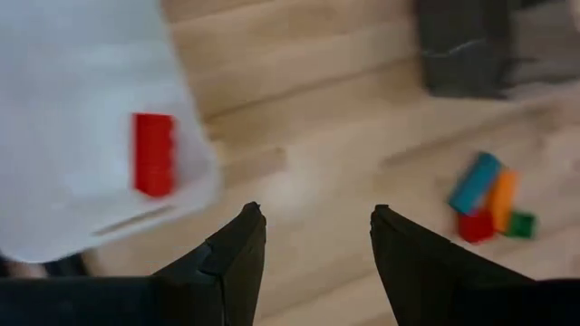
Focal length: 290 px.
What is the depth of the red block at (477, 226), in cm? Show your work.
Real span ≈ 3.8 cm
Opposite edges: (458, 231), (492, 223)
Span in pixels = √((492 − 458)² + (231 − 223)²) = 35 px
Distance = focal length × real span ÷ span in pixels = 290 × 3.8 ÷ 35 = 31.5 cm
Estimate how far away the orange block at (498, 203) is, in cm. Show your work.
Real span ≈ 7.1 cm
Opposite edges: (494, 228), (506, 168)
Span in pixels = √((506 − 494)² + (228 − 168)²) = 61 px
Distance = focal length × real span ÷ span in pixels = 290 × 7.1 ÷ 61 = 33.8 cm
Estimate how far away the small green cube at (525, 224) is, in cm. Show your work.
Real span ≈ 3.2 cm
Opposite edges: (509, 223), (535, 226)
Span in pixels = √((535 − 509)² + (226 − 223)²) = 26 px
Distance = focal length × real span ÷ span in pixels = 290 × 3.2 ÷ 26 = 35.7 cm
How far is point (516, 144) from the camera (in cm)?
35.1
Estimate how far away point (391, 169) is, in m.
0.318
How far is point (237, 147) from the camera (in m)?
0.279
